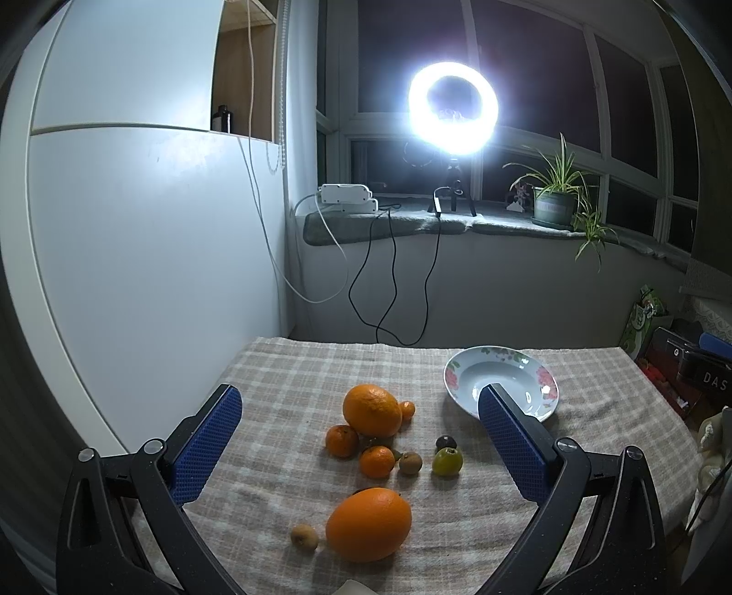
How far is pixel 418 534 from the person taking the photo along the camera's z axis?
0.647ft

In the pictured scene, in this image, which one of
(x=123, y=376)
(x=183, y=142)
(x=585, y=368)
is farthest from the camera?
(x=585, y=368)

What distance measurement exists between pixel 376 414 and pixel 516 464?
23.4 centimetres

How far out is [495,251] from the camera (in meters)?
0.673

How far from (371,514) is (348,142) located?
147.7 cm

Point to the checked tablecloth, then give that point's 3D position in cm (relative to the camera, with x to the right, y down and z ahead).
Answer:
(284,380), at (-12.0, 11.9, 41.8)

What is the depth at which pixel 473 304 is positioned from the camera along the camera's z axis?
742 millimetres

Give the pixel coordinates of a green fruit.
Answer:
[447, 461]

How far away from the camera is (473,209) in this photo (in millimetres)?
729

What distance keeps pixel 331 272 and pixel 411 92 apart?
1.840ft

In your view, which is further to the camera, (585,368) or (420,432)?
(585,368)

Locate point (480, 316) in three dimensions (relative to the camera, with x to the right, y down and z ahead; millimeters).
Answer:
(341, 37, 754)

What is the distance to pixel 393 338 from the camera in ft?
2.630

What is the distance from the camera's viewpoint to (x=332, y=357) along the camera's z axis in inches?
18.59

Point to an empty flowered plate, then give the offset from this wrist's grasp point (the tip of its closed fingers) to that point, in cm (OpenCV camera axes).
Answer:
(546,382), offset (27.8, 8.2, 21.3)

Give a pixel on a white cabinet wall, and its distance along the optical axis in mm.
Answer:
[137,256], 250 mm

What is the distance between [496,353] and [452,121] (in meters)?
0.655

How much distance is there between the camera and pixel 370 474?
25.8 centimetres

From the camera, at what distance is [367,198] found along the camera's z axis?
0.682 meters

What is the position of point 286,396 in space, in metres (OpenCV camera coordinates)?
(-0.108, 0.134, 0.386)
